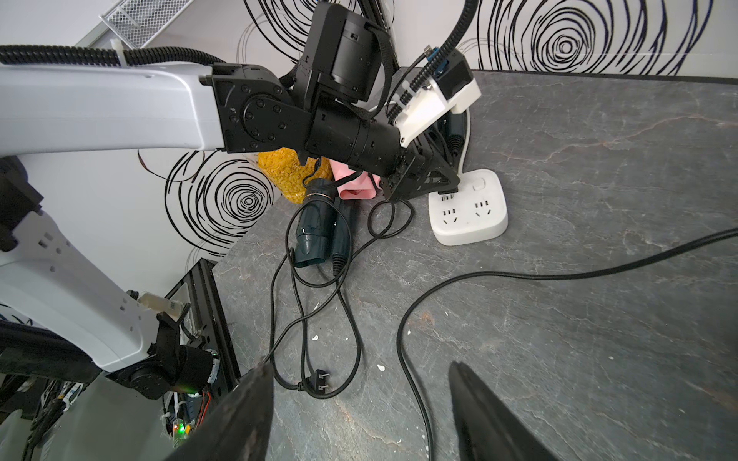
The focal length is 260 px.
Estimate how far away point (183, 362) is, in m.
0.40
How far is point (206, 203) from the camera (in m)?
0.64
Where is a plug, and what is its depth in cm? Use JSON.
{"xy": [316, 381], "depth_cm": 34.4}
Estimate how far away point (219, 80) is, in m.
0.19
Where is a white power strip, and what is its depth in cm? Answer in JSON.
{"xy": [470, 212], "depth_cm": 34.6}
